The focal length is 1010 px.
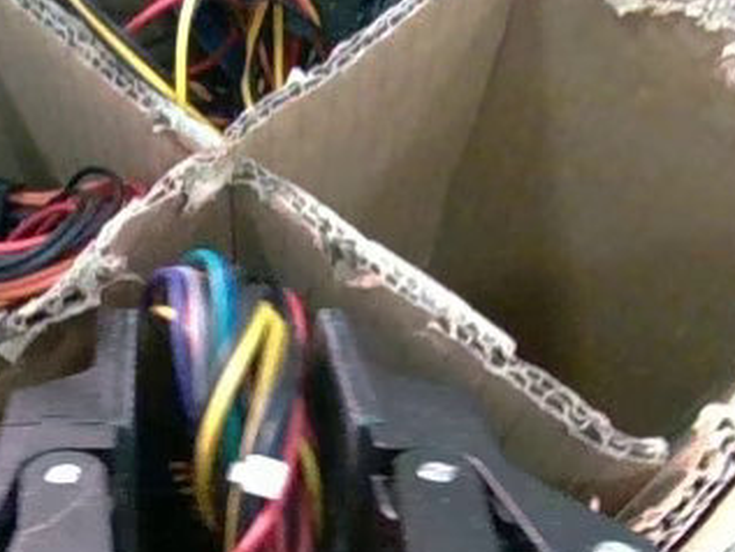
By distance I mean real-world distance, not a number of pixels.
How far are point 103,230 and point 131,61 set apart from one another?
0.037 meters

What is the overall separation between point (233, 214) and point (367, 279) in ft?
0.089

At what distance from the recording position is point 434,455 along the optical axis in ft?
0.365

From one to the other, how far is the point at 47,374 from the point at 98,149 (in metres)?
0.061

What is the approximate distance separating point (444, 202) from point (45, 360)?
13.4 centimetres

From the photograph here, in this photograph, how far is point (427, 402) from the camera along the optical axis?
123 millimetres

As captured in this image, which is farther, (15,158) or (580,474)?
(15,158)

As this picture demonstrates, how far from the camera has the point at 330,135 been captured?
0.651ft

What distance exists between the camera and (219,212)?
17.7 cm

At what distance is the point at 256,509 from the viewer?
4.59 inches

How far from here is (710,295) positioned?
23.1 cm

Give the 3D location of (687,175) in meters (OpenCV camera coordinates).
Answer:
(0.061, -0.019, 0.217)

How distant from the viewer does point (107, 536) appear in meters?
0.092

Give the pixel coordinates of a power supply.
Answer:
(239, 488)

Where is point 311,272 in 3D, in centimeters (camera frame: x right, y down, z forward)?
(-1.0, -0.1, 17.9)

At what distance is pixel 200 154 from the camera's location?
174mm

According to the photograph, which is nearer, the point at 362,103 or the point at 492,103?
the point at 362,103
